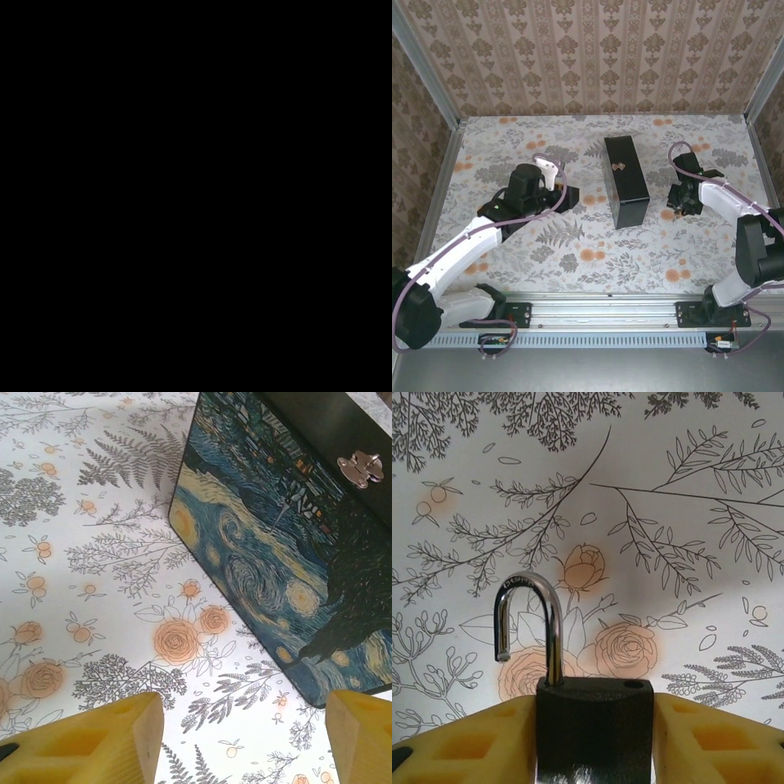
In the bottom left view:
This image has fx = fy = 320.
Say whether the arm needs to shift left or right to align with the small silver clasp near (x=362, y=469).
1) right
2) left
1)
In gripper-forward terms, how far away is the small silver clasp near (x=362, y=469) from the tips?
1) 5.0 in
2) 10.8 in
1)
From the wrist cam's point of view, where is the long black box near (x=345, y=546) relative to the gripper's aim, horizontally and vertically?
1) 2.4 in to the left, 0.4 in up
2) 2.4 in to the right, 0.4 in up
2)
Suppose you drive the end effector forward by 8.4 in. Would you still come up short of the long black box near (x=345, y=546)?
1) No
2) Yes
1)
